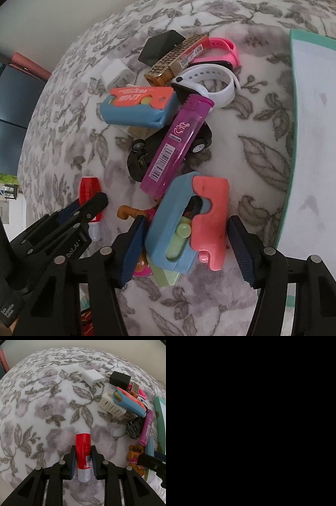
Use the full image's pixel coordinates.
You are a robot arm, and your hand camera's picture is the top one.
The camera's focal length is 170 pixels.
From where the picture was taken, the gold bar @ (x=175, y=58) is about 12.5 cm away.
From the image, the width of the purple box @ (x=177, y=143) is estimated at 1.9 cm.
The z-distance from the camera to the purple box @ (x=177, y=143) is 10.9 cm.
